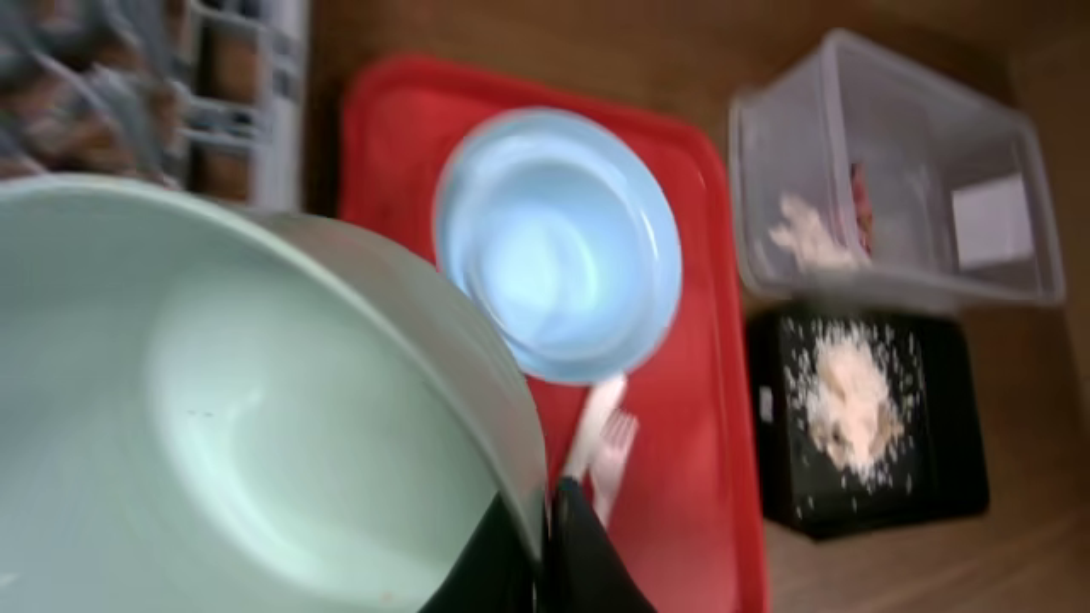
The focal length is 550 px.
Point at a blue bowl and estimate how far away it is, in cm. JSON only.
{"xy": [557, 247], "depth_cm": 38.0}
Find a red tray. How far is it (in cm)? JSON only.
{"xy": [687, 513], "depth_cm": 39.4}
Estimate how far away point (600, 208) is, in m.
0.40
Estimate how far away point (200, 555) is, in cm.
12.3
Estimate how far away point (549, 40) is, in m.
0.41
